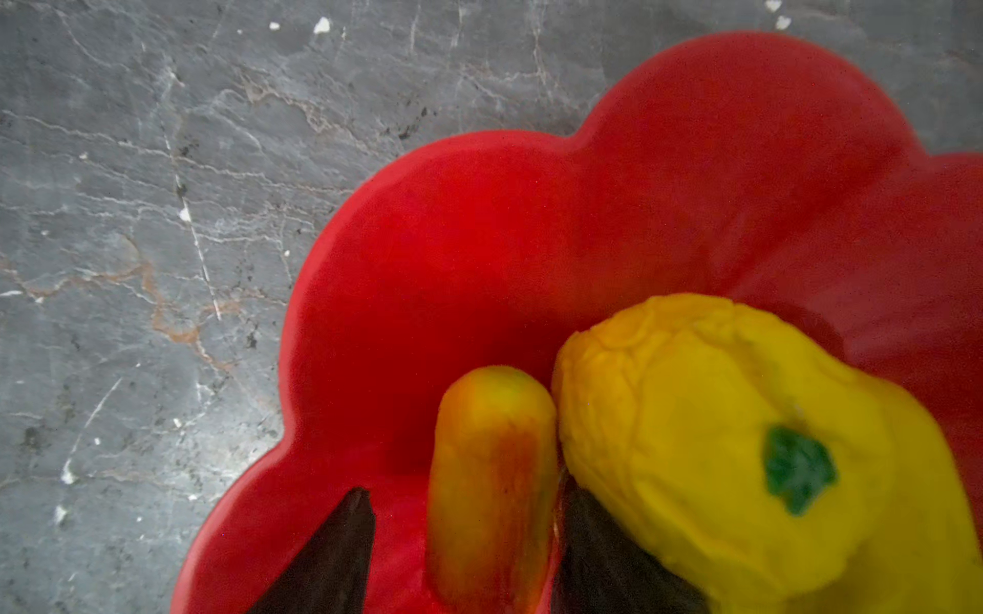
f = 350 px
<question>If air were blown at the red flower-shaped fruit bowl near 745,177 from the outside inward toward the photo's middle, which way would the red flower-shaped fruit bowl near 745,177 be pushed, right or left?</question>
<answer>left</answer>
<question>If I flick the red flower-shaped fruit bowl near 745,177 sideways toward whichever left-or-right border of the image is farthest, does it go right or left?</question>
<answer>left</answer>
